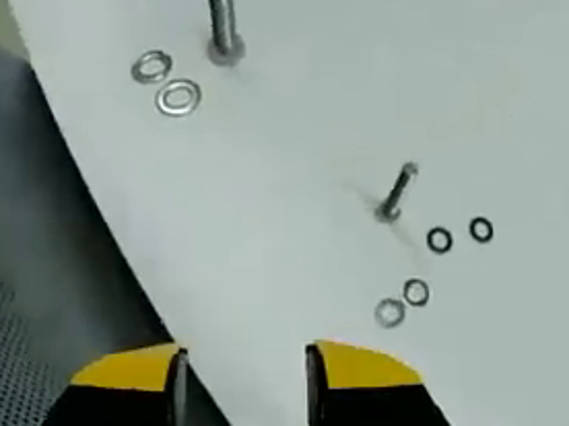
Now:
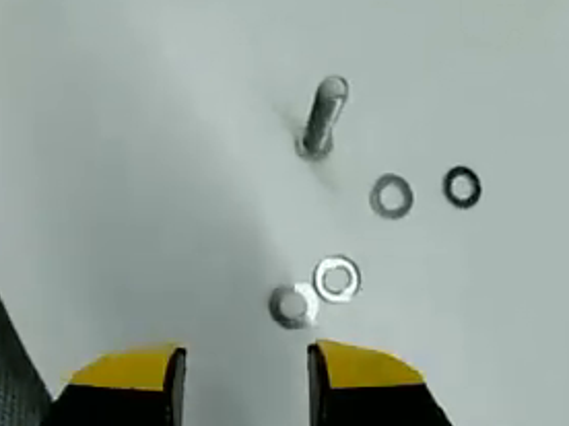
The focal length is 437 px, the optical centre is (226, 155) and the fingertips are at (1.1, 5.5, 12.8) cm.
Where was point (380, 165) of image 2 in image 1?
[431, 221]
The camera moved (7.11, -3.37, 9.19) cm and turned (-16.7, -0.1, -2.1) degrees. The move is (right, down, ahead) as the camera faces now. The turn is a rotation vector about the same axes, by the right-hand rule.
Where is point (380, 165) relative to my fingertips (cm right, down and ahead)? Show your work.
In image 1: (431, 221)
Lens distortion: too large to triangulate
Depth by eye ≈ 18.4 cm
Right of the camera ≈ 6.8 cm
Down from the camera ≈ 0.4 cm
Offset = (right, down, depth) - fingertips = (6.8, 0.4, 18.4) - (1.1, 5.5, 12.8) = (5.7, -5.1, 5.6) cm
Between the fingers? no
